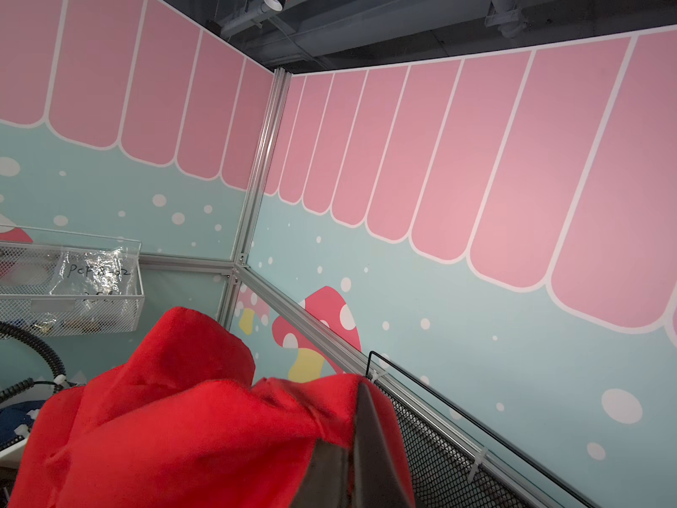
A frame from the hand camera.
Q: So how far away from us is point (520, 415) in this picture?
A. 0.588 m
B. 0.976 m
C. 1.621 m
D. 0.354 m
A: D. 0.354 m
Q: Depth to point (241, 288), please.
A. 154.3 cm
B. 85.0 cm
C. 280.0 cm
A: B. 85.0 cm
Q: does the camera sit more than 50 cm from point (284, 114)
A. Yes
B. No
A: A. Yes
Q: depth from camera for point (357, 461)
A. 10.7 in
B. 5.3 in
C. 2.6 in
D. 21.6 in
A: C. 2.6 in
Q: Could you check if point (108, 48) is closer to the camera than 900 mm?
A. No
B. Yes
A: B. Yes
